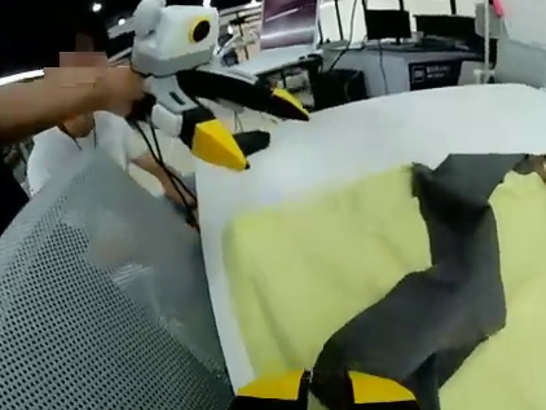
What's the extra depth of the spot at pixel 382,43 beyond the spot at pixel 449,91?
around 177.6 centimetres
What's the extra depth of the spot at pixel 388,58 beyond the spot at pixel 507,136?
around 156.3 centimetres
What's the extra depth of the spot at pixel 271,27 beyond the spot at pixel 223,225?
around 42.8 centimetres
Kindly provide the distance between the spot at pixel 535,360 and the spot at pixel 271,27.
around 94.5 centimetres
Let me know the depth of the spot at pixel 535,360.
around 9.0 centimetres
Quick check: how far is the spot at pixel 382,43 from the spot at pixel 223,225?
around 292.7 centimetres
